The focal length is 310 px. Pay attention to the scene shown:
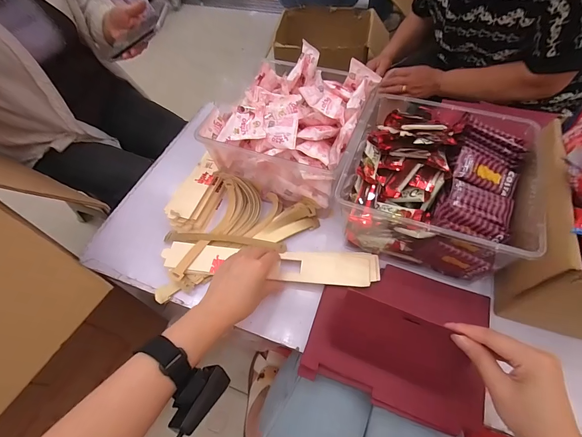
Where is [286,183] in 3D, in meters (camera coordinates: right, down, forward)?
(-0.009, -0.061, 0.526)

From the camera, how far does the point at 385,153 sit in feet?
1.656

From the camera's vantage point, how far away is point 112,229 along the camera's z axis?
0.605m

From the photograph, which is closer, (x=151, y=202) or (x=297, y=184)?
(x=297, y=184)

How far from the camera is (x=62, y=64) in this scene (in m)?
0.688

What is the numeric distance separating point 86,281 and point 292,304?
1.387 feet

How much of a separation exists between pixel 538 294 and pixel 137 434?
0.468 meters

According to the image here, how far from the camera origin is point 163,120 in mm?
960

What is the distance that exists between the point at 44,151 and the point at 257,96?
58.1cm

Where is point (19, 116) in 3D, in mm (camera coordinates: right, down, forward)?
(-585, -219, 660)

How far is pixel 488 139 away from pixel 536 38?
331 mm

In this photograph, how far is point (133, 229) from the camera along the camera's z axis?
637mm

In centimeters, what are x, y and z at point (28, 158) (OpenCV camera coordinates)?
(-65.3, -14.9, 76.2)

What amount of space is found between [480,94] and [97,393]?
91.0cm

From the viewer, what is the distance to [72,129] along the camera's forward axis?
2.349 feet

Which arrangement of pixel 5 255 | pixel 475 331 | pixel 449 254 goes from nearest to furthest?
1. pixel 475 331
2. pixel 449 254
3. pixel 5 255

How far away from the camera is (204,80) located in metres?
1.623

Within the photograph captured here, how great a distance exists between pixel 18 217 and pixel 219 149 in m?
0.320

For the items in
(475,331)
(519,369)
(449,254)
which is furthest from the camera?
(449,254)

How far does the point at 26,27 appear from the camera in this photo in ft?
2.072

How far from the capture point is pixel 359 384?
16.12 inches

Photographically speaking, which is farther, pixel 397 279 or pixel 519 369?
pixel 397 279

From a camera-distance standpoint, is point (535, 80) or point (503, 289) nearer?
point (503, 289)
